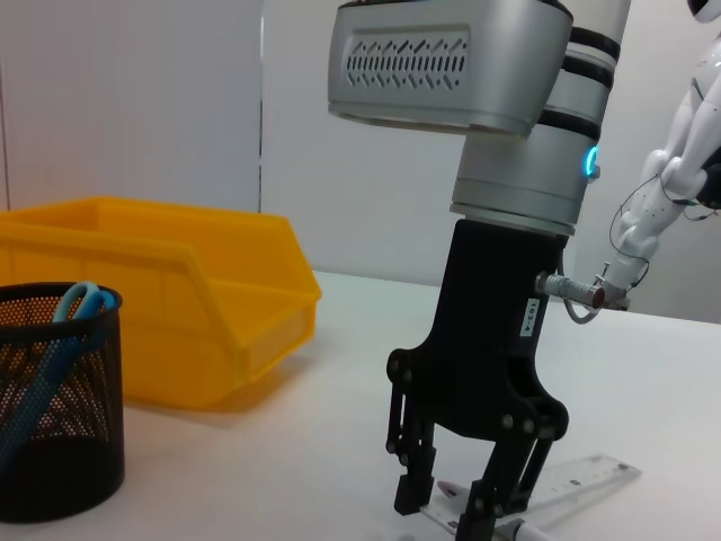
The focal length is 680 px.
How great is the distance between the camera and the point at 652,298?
94.17 inches

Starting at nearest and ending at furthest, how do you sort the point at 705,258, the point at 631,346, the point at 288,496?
the point at 288,496, the point at 631,346, the point at 705,258

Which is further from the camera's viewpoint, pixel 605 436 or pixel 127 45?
pixel 127 45

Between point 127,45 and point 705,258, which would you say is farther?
point 705,258

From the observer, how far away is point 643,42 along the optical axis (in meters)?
2.250

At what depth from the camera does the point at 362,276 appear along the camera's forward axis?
881 millimetres

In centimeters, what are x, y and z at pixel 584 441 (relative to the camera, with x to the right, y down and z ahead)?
(15.5, 11.3, 46.4)

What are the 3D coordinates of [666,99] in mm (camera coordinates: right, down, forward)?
(1030, -570, 2277)

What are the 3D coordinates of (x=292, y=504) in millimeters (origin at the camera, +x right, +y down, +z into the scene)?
(-33, 126, 374)

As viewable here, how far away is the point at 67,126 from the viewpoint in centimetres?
56.5

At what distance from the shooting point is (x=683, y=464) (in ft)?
1.443

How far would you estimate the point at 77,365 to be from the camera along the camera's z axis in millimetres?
342

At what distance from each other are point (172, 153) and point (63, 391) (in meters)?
0.411

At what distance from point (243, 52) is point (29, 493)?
23.52 inches

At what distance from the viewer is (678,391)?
55.6cm

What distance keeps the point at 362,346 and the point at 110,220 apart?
0.808ft

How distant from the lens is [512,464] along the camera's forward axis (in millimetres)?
290

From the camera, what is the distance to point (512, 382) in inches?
11.55

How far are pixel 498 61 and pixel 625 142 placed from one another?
232.6cm

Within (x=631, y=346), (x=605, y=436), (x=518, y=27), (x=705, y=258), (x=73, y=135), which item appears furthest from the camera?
(x=705, y=258)

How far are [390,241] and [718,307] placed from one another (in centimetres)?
188.7

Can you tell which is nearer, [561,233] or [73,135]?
[561,233]

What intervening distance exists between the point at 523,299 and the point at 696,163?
1737mm
